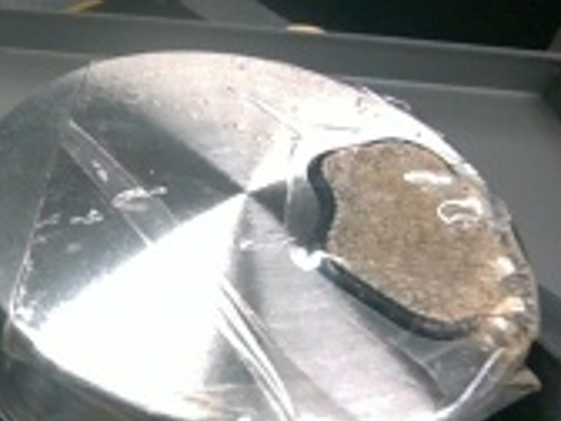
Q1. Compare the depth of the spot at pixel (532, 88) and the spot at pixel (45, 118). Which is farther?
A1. spot at pixel (532, 88)

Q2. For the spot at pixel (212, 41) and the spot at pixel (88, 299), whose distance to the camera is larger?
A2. spot at pixel (212, 41)

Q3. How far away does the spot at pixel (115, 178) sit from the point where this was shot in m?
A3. 0.070

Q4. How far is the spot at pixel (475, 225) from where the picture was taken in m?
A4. 0.077

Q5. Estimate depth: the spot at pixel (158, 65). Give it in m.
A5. 0.088

